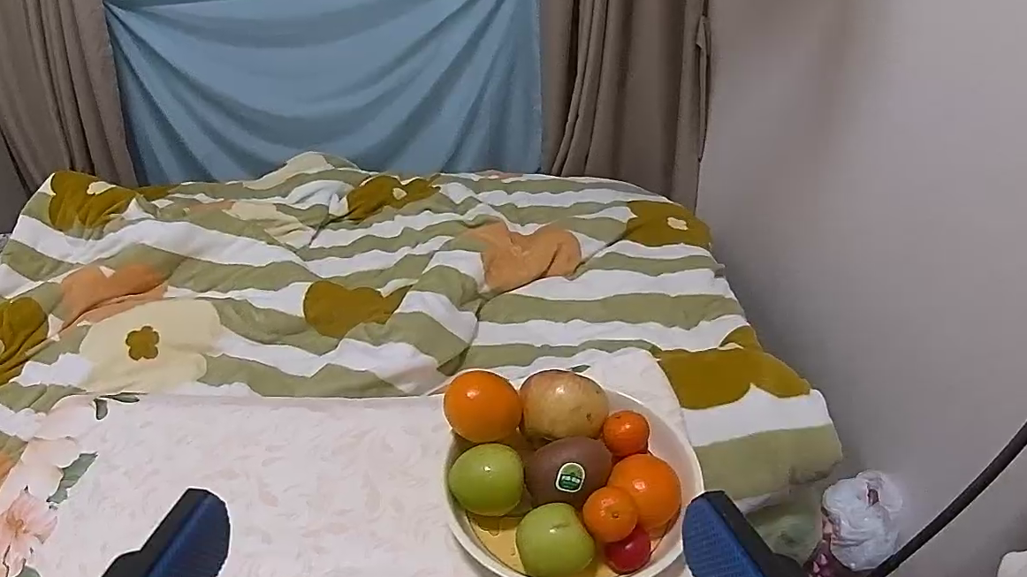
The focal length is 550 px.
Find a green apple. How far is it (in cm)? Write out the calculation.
Position in the image: (487, 479)
Opposite edges: (447, 480), (523, 480)
Apparent size = 523 − 447 = 76 px
Real size ≈ 5.3 cm
Depth = focal length × real size / apparent size = 550 × 5.3 / 76 = 38.4 cm
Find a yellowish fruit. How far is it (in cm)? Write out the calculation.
Position in the image: (564, 406)
Opposite edges: (522, 410), (608, 399)
Apparent size = √((608 − 522)² + (410 − 399)²) = 87 px
Real size ≈ 6.5 cm
Depth = focal length × real size / apparent size = 550 × 6.5 / 87 = 41.1 cm
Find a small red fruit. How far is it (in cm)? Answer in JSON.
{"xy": [628, 550], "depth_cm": 33.3}
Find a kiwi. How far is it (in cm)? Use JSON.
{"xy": [568, 467], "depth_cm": 35.9}
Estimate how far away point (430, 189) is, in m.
1.25
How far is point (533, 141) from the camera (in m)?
1.57
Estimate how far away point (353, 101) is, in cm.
147.5
